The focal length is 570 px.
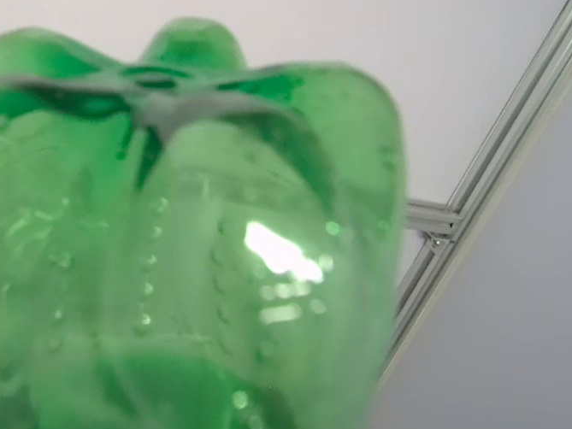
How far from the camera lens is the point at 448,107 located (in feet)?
2.754

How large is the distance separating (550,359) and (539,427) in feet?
0.258

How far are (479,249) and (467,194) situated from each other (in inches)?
2.96

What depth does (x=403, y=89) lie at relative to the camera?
78.2 centimetres

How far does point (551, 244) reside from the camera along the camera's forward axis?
2.879 feet

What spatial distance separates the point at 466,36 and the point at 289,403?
0.779 meters

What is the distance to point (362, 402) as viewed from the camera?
0.091 meters

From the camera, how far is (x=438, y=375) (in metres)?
0.976

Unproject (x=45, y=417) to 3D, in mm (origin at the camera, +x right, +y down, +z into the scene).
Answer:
(-28, 22, 67)

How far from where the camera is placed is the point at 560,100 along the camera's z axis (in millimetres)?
885

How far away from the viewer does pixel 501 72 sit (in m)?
0.857

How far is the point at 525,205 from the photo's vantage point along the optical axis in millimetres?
905

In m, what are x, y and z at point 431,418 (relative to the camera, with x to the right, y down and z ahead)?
(0.188, 0.262, 0.978)

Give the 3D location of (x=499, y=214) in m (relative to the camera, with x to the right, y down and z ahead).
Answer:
(0.282, -0.010, 0.932)

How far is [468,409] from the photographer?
935 mm
